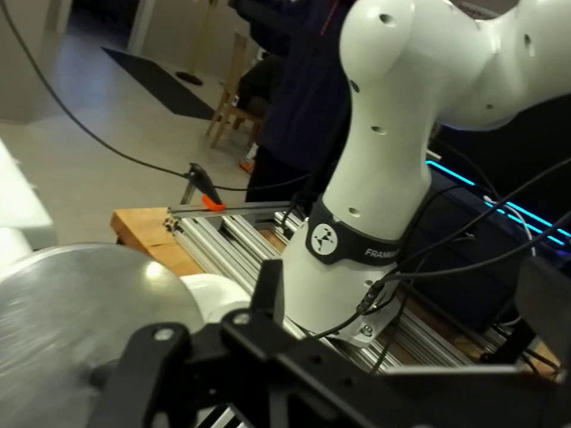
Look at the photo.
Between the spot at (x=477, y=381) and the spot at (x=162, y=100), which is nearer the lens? spot at (x=477, y=381)
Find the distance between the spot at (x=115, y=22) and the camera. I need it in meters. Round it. 4.5
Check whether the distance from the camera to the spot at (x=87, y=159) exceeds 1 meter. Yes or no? yes
